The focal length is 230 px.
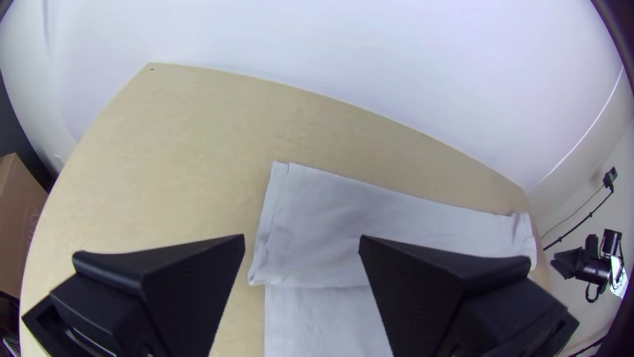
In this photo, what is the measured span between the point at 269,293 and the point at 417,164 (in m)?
0.329

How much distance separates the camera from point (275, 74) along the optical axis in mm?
383

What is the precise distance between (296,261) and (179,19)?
415mm

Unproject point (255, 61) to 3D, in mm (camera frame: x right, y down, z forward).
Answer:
(-84, -213, 359)

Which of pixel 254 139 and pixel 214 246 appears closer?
pixel 214 246

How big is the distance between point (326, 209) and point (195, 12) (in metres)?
0.374

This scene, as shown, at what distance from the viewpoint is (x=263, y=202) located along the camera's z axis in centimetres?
24.1

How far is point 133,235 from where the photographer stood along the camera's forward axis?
0.570 feet

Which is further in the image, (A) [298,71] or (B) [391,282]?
(A) [298,71]

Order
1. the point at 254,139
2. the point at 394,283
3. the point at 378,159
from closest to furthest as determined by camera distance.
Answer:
the point at 394,283 < the point at 254,139 < the point at 378,159

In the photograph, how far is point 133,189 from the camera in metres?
0.198

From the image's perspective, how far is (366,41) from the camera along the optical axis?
1.067ft

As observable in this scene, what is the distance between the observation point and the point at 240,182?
0.809 ft

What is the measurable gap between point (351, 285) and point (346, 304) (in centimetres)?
2.2

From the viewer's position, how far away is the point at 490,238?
329 mm

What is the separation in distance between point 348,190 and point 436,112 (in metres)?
0.330

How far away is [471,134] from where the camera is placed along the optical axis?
18.65 inches

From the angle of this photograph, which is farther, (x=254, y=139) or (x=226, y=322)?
(x=254, y=139)

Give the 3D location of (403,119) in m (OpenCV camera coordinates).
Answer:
(0.224, -0.135, 0.458)

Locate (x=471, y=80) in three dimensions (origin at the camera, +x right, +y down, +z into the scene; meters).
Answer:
(0.362, -0.216, 0.352)

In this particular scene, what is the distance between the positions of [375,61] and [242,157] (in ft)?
0.948

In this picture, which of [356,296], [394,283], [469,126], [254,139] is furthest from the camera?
[469,126]

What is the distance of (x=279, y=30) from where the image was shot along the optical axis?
31.3 centimetres
